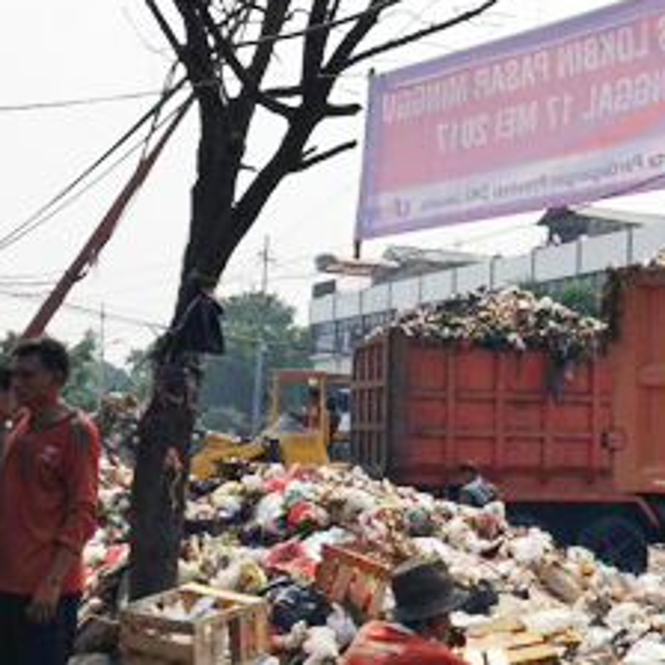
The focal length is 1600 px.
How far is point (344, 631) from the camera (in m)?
7.828
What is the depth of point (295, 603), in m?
8.078
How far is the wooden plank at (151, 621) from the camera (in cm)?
681.2
